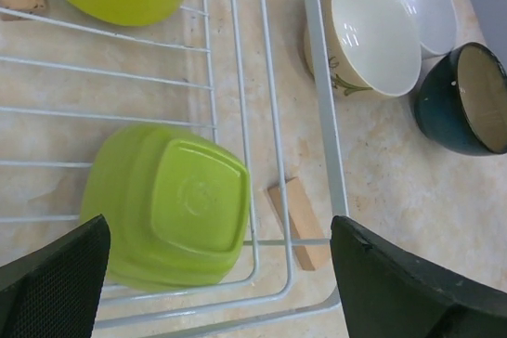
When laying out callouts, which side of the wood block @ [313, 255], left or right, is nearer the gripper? left
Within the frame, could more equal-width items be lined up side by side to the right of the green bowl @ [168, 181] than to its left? yes
